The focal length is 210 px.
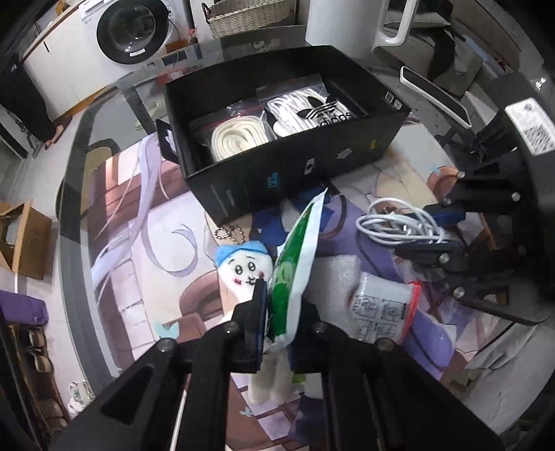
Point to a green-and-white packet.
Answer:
[295, 273]

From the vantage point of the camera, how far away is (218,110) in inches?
7.37

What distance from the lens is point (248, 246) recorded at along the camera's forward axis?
0.15 metres

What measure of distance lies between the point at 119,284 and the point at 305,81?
27.9 centimetres

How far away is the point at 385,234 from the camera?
15.2 cm

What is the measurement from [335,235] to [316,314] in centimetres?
8.9

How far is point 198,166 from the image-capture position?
0.15 meters

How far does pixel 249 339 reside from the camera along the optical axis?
75 millimetres

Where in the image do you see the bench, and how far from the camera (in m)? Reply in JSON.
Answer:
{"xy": [145, 263], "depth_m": 0.159}

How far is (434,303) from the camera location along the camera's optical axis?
148 mm

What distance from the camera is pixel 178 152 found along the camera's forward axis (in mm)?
107

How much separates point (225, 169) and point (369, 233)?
117mm

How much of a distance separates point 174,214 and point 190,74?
0.13m

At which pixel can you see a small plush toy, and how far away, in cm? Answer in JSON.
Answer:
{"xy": [242, 273], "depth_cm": 14.0}

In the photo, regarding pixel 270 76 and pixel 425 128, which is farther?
pixel 425 128

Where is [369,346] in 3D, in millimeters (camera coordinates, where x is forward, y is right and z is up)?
(68, 36, -45)

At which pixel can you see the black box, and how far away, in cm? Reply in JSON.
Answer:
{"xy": [277, 180], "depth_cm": 14.6}

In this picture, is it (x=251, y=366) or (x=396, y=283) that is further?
(x=396, y=283)

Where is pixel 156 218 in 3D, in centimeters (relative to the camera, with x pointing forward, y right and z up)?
(17.2, -10.8, 1.1)

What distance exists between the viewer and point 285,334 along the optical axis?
7.9 cm

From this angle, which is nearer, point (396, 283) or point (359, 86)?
point (396, 283)
